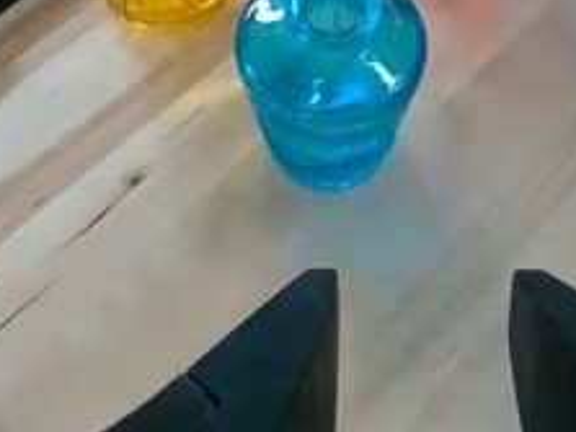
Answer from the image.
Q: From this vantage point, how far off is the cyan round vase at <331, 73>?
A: approximately 29 cm
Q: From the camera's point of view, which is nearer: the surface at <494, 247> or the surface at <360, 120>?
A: the surface at <360, 120>
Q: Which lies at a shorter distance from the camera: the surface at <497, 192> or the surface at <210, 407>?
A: the surface at <210, 407>
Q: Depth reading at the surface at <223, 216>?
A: approximately 36 cm
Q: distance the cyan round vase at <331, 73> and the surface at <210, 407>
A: approximately 23 cm
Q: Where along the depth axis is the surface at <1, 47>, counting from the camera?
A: approximately 40 cm
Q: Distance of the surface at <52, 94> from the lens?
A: approximately 39 cm
